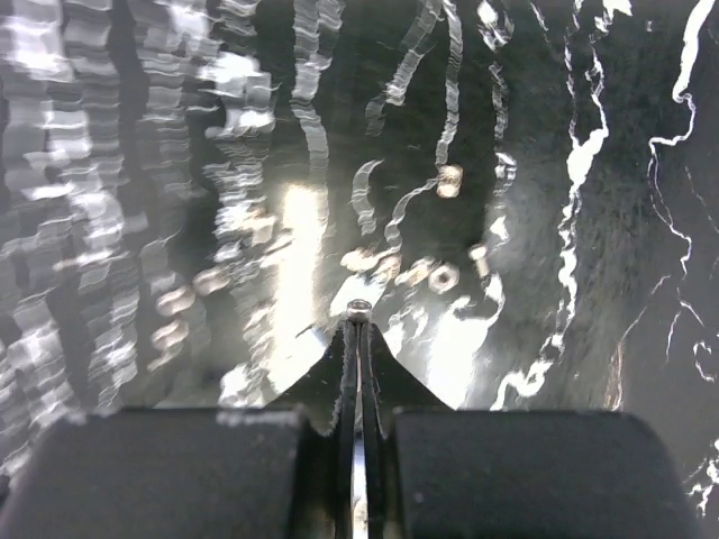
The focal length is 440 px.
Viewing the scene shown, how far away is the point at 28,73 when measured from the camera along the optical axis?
0.27m

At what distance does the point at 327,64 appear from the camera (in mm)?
231

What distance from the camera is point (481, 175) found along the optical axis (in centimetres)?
23.0

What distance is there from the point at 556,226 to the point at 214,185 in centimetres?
19.4

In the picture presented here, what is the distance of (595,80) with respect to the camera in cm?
20.9

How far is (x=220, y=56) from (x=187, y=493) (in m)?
0.26

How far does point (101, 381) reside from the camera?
31.5 centimetres

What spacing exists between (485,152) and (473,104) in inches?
0.96

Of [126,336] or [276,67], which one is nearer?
[276,67]

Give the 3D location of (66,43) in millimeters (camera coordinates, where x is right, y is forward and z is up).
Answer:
(-175, 256, 136)

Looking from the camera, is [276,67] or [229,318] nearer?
[276,67]

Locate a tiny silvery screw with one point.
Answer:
(360, 307)

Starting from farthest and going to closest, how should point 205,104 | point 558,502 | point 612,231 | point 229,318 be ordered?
1. point 229,318
2. point 205,104
3. point 612,231
4. point 558,502

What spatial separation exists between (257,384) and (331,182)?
0.14 metres

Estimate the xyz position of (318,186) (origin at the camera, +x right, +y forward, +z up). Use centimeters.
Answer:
(-2.6, 24.8, 4.9)

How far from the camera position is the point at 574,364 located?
24.5 cm

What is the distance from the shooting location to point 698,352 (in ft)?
0.76

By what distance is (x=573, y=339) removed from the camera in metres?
0.24
